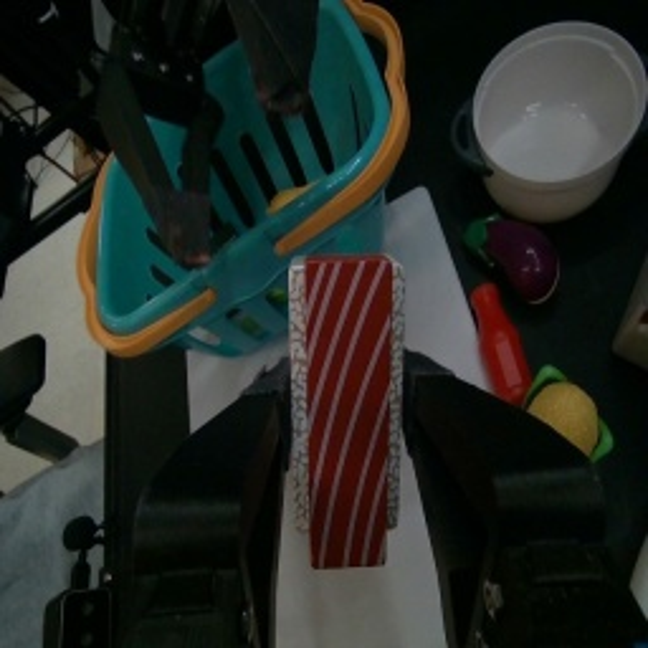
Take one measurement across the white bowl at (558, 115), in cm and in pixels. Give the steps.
True span ≈ 11.7 cm
Edge pixels: (479, 80), (624, 153)
Span in pixels = √((624 - 479)² + (153 - 80)²) = 162 px
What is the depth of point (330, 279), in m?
0.111
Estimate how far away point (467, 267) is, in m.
0.347
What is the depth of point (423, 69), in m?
0.434
